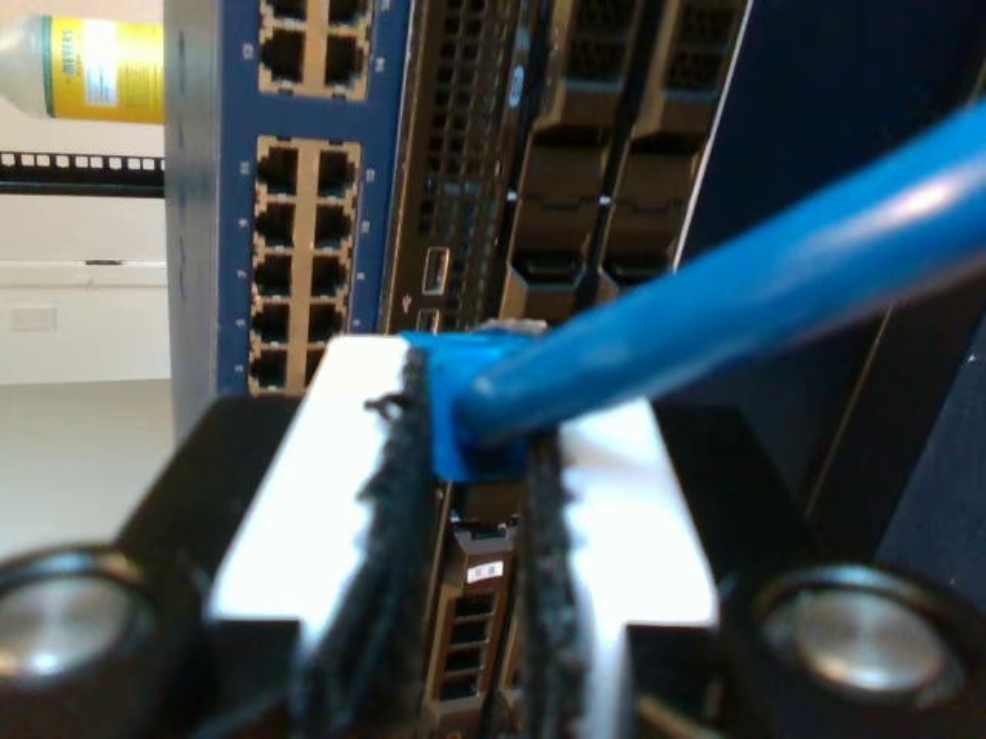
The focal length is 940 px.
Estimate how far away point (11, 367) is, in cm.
365.7
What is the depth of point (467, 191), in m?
0.257
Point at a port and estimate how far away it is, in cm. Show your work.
Position in the image: (436, 260)
Endpoints: (432, 294), (438, 246)
Span in the image = sqrt((438 - 432)^2 + (294 - 246)^2) = 48 px
Actual span ≈ 1.4 cm
Distance from the camera = focal length * actual span / span in the image = 940 * 1.4 / 48 = 27.4 cm
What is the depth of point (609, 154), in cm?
26.4
